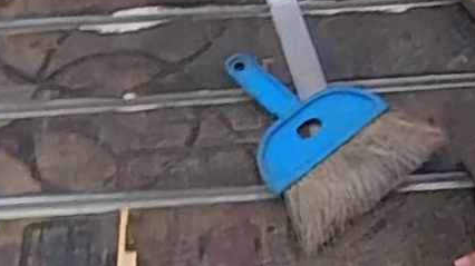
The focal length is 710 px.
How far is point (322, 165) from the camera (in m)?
0.592
